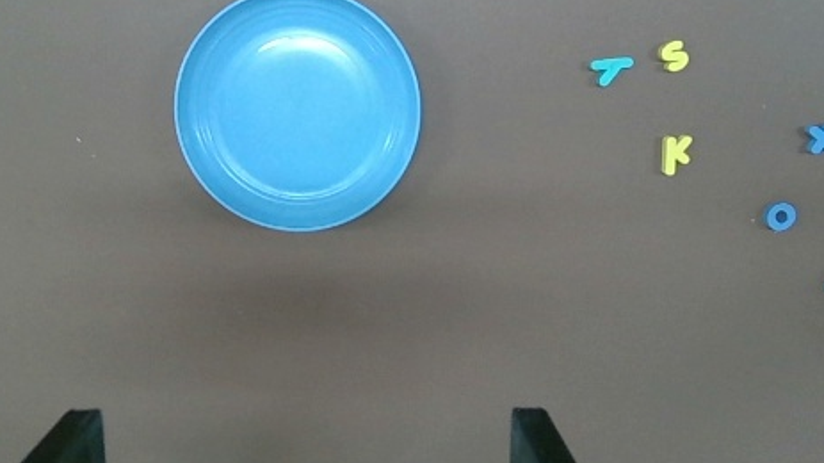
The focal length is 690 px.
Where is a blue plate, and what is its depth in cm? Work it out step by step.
Position in the image: (298, 105)
Opposite edges: (175, 108), (419, 108)
Size in pixels = 419 − 175 = 244 px
Actual size ≈ 19.6 cm
Distance from the camera = focal length × actual size / size in pixels = 690 × 19.6 / 244 = 55.4 cm
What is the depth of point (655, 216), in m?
0.596
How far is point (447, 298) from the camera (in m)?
0.607
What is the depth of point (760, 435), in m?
0.633
